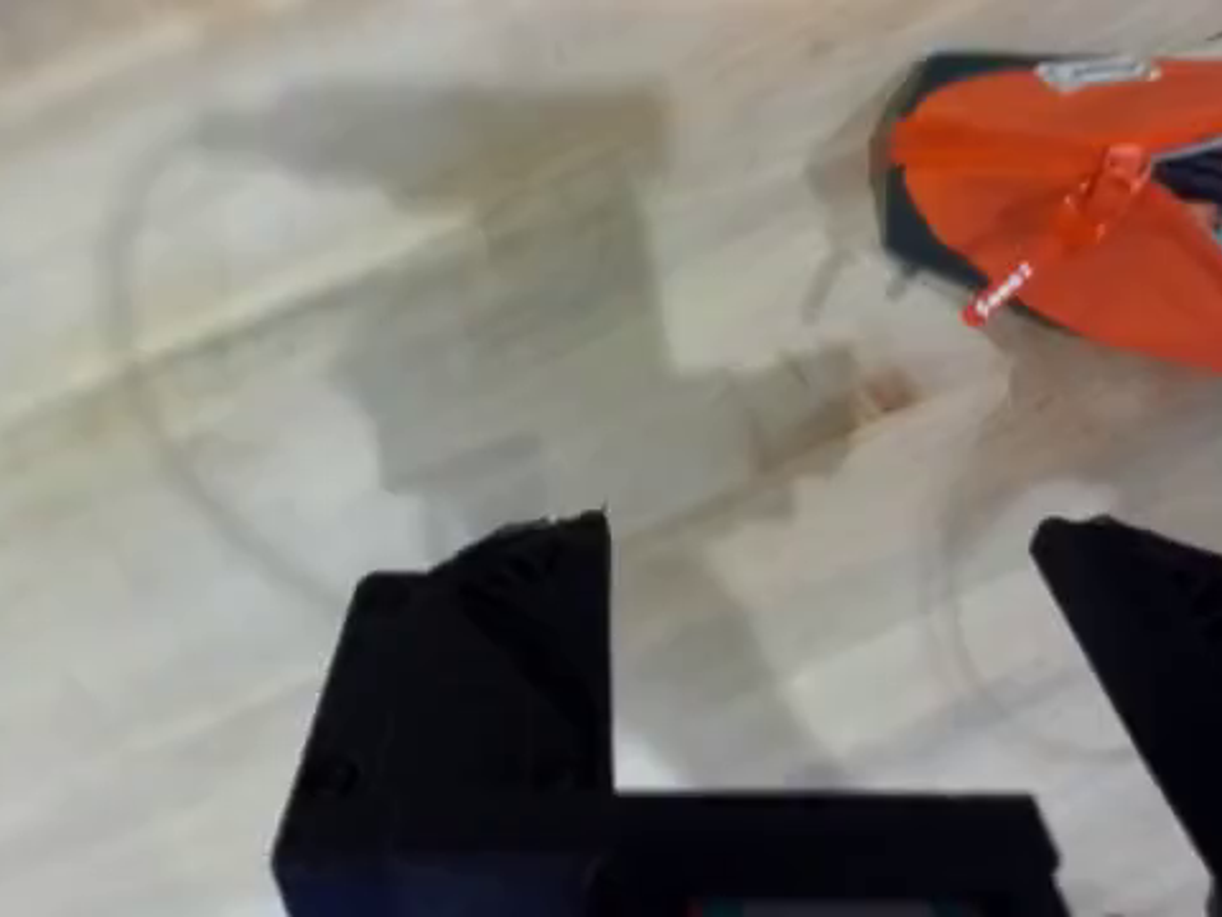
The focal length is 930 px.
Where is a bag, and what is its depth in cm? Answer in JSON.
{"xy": [1065, 161], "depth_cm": 29.2}
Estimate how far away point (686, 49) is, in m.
0.348
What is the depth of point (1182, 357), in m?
0.338
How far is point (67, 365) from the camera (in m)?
0.341
